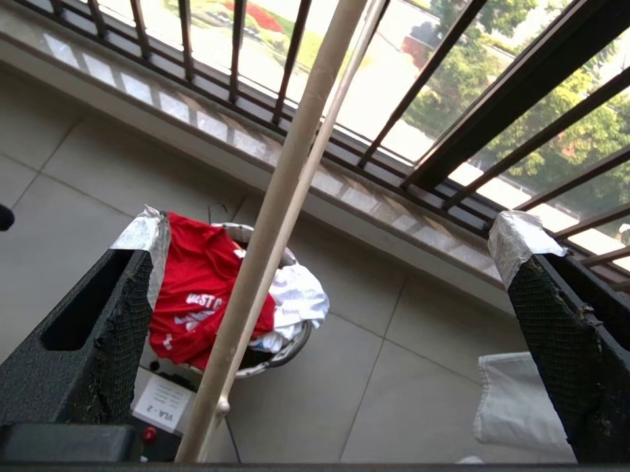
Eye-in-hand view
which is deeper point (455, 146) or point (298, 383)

Point (298, 383).

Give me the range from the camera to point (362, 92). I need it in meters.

0.979 metres.

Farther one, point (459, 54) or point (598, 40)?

Point (459, 54).

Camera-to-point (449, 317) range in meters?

1.438 metres.

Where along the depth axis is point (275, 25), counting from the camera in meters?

0.893 metres.

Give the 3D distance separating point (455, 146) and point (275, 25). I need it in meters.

0.481 metres.

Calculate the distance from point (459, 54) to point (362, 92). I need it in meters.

0.245 metres.

